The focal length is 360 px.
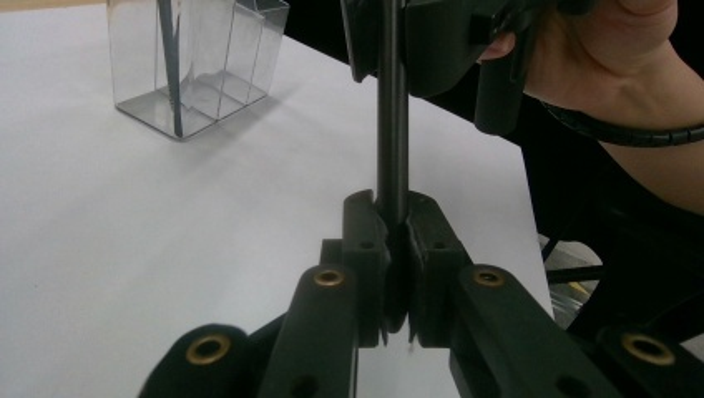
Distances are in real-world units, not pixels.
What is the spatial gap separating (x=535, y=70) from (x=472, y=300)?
0.183 m

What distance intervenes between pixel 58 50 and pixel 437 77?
327mm

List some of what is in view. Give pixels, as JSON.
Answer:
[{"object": "clear box", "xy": [195, 70]}, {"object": "thin black rod", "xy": [392, 106]}]

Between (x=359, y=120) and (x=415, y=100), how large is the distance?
13.6 cm

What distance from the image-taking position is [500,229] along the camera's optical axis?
32.0 centimetres

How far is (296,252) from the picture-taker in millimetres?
218

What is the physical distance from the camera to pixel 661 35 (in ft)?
0.543

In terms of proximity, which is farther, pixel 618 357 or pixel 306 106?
pixel 306 106

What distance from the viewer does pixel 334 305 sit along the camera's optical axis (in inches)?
2.43

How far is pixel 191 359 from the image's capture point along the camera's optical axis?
0.053 metres

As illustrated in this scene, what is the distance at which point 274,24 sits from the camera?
292 millimetres

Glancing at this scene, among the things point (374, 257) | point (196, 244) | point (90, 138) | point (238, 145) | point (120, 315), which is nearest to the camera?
point (374, 257)

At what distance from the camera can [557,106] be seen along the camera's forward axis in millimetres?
230

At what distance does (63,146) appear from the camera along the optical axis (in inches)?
8.45

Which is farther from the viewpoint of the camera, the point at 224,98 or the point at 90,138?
the point at 224,98

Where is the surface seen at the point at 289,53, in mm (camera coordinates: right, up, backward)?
(-78, 181, -447)

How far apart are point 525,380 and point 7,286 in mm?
196

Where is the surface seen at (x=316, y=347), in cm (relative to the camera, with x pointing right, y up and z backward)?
(-0.5, -2.2, -5.3)
